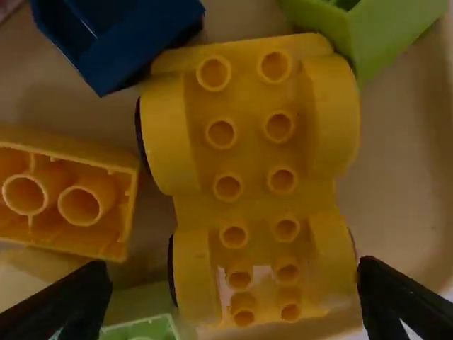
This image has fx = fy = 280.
Aligning the fingers with the yellow block @ x=63, y=194, as seen in the wrist camera, takes a vertical move of 3.1cm up.
Laterally, the dark blue block @ x=117, y=35 lies away from the gripper tips by 2.8cm to the left.
To center on the yellow block @ x=63, y=194, the arm must translate left.
The end-effector-frame vertical offset from the gripper line to the dark blue block @ x=117, y=35 comes out to 7.3cm up.
